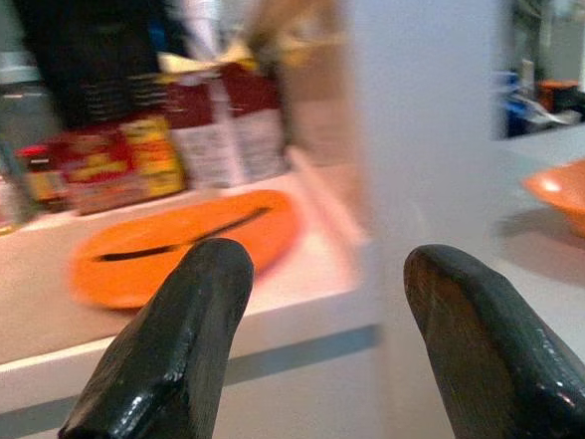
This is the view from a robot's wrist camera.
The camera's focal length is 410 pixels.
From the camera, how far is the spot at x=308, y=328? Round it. 31 cm
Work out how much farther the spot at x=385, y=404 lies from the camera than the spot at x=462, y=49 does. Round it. 11 cm
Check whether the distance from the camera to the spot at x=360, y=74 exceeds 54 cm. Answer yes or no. No
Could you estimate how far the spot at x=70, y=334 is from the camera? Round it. 31 cm
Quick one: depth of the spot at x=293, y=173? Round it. 59 cm
